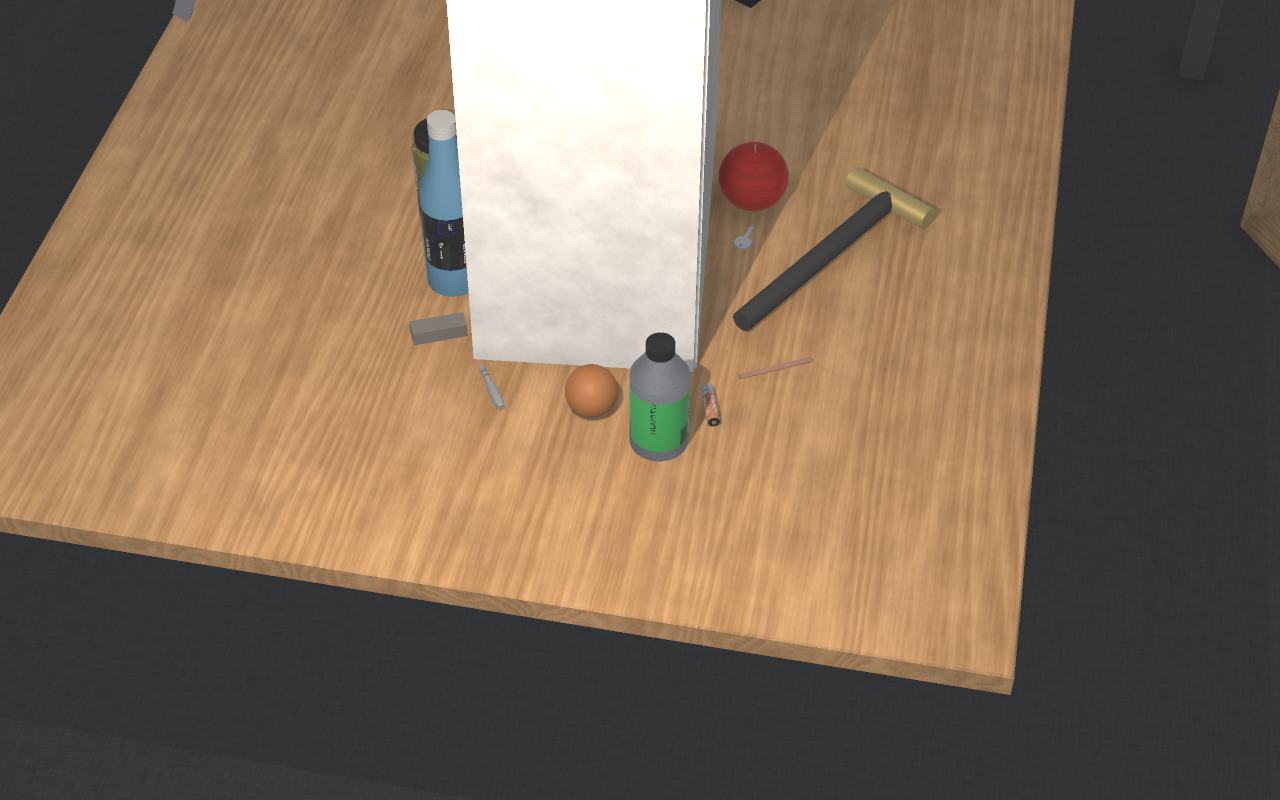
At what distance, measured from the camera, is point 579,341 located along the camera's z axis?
7.345ft

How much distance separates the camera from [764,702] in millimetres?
2707

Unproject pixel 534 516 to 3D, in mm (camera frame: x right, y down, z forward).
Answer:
(-107, 119, 2120)

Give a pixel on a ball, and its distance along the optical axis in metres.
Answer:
(591,390), 2.172 metres

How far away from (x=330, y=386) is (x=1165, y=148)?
1770mm

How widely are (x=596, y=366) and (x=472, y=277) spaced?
16.0 cm

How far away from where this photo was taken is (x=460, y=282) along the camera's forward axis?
2324 mm

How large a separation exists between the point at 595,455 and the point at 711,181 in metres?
0.42

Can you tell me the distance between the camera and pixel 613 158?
2.05 meters

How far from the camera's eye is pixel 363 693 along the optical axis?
8.901ft

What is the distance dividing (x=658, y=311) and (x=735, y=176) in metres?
0.27

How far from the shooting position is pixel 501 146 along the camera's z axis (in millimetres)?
2048

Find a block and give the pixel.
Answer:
(438, 328)

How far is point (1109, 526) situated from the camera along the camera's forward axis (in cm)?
291.2

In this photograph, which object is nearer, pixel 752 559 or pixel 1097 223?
pixel 752 559

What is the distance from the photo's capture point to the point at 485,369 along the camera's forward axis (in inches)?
88.59

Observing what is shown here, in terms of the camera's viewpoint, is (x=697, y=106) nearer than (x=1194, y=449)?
Yes

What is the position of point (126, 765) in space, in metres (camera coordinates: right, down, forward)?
(-0.650, 0.463, 2.636)

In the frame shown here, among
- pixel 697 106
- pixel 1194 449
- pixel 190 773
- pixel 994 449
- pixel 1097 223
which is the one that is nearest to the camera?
pixel 697 106
